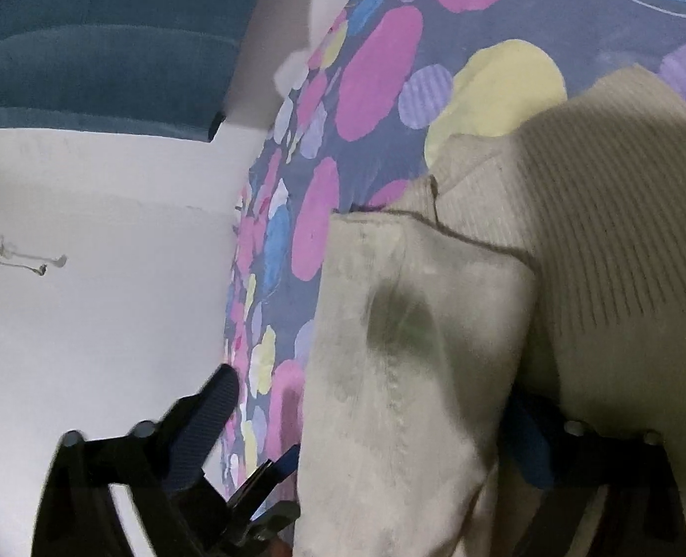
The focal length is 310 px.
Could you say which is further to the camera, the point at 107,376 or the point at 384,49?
the point at 107,376

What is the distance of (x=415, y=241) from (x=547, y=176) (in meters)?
0.07

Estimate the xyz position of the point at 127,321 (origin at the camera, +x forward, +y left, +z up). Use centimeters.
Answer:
(99.4, 86.5, -16.8)

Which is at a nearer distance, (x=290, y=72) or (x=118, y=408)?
(x=290, y=72)

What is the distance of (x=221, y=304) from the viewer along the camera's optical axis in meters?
1.13

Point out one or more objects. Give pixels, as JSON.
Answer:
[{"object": "garment", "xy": [411, 357]}]

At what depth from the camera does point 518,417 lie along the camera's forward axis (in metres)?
0.08

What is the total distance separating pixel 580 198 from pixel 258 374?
476 mm

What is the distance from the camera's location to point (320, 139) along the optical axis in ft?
1.19

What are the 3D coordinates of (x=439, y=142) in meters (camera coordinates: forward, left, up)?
(0.165, -0.057, 0.082)

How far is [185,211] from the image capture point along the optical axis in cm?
110.6

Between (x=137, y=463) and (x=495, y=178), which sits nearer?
(x=137, y=463)

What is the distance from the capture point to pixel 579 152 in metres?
0.08

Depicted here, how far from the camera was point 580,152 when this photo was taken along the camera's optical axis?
0.251 ft

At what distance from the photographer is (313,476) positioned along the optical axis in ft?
0.55

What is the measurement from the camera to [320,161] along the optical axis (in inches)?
13.70

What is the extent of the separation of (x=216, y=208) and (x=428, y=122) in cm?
113.6

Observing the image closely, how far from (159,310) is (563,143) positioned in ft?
4.17
